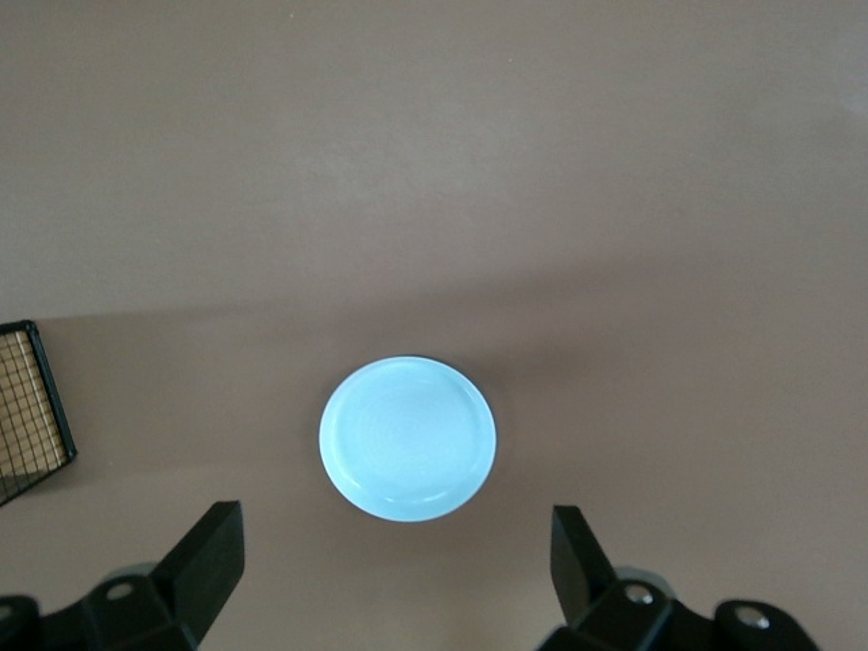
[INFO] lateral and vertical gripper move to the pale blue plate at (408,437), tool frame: 16 mm to the left, then 105 mm down
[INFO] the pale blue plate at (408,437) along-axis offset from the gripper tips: 394 mm
